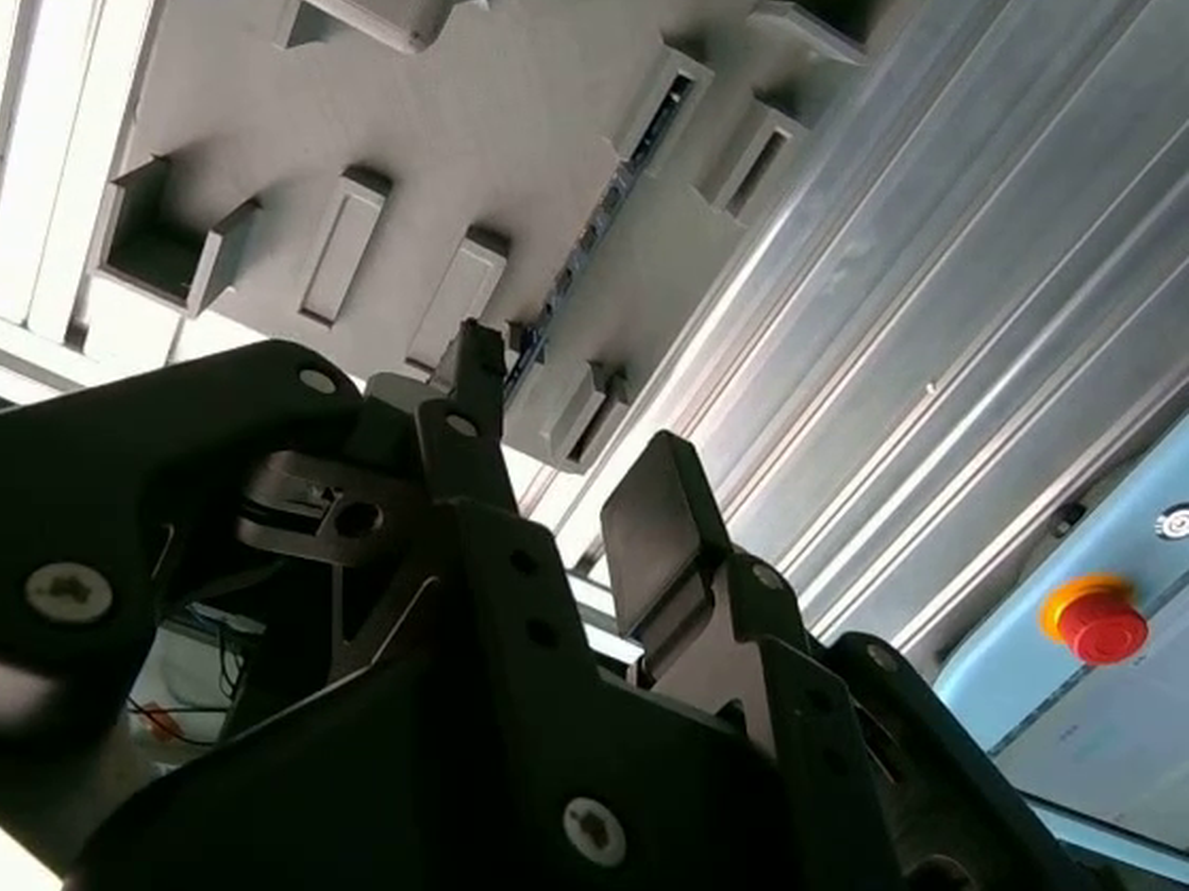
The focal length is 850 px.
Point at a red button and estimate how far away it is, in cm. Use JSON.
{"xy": [1100, 626], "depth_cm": 33.2}
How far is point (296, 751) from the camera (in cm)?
6.8
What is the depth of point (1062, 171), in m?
0.294
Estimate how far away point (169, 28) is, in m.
0.272
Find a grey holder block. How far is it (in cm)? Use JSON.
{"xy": [179, 264], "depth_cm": 30.0}
